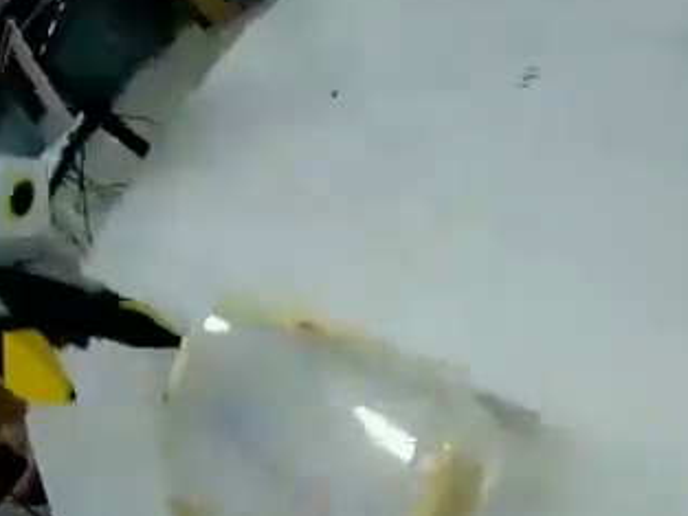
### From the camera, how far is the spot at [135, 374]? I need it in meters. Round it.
0.44

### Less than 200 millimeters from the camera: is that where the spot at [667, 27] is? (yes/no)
no

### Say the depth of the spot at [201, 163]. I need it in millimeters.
594

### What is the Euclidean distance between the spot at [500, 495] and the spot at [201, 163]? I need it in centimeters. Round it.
54

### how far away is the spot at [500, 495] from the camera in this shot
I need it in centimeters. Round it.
18

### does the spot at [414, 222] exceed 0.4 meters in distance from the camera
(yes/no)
no

